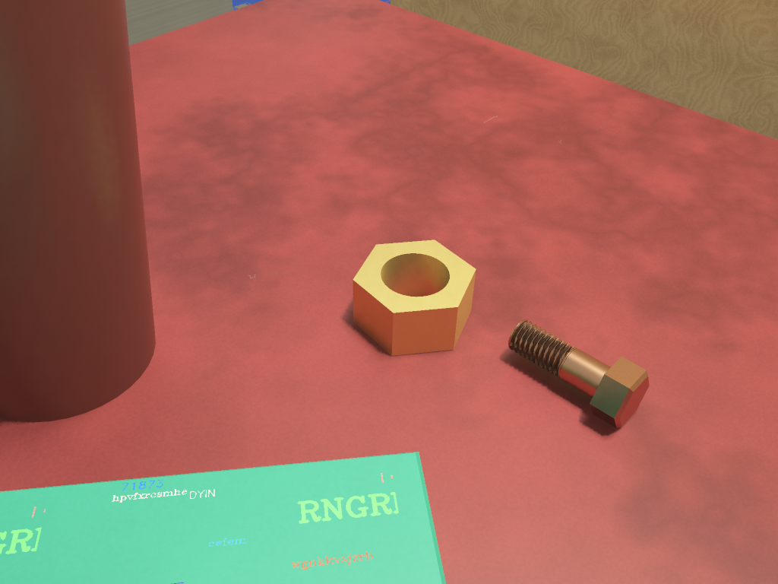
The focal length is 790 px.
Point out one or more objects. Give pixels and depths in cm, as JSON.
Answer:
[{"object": "nut", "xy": [413, 315], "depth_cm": 22.2}]

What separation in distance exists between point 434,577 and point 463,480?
71 millimetres

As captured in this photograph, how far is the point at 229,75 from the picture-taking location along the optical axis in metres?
0.371

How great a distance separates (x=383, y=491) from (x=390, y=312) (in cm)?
8.6

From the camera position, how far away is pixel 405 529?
13.4cm

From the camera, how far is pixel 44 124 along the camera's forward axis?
0.509 feet

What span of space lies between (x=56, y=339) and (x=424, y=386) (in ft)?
0.317

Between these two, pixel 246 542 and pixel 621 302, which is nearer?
pixel 246 542

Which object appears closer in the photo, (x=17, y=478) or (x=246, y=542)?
(x=246, y=542)

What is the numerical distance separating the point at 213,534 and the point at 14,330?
83 millimetres

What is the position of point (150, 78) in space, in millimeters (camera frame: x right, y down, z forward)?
(-110, -99, 366)

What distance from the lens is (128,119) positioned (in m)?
0.180

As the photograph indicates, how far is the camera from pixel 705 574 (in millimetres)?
180

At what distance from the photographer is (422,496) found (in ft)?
0.458

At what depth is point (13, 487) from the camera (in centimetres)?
19.3

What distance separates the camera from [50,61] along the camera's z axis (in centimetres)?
14.9

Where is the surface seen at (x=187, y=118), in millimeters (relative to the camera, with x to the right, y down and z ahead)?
(-86, -74, 338)

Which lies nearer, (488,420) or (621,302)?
(488,420)
